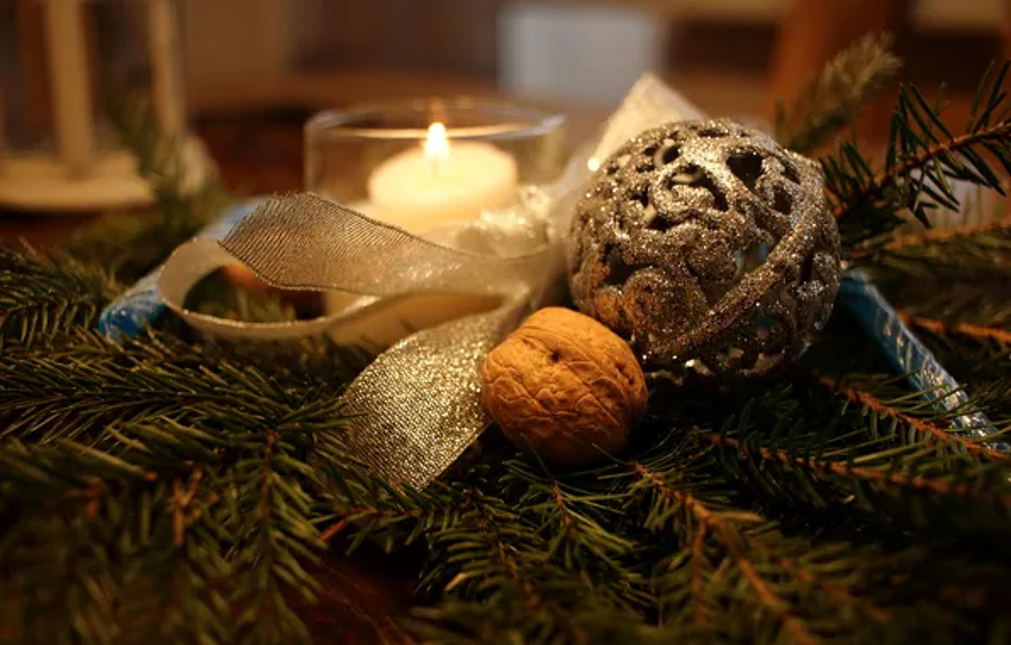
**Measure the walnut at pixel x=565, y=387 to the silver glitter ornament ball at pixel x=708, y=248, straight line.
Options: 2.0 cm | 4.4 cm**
4.4 cm

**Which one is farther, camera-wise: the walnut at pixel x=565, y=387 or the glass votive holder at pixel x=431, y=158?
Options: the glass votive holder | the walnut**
the glass votive holder

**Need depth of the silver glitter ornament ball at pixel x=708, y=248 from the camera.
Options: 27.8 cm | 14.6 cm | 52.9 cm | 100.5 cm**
27.8 cm

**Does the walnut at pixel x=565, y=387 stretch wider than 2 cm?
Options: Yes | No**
Yes

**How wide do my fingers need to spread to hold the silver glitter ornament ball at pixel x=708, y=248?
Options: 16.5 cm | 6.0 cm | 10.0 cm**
6.0 cm

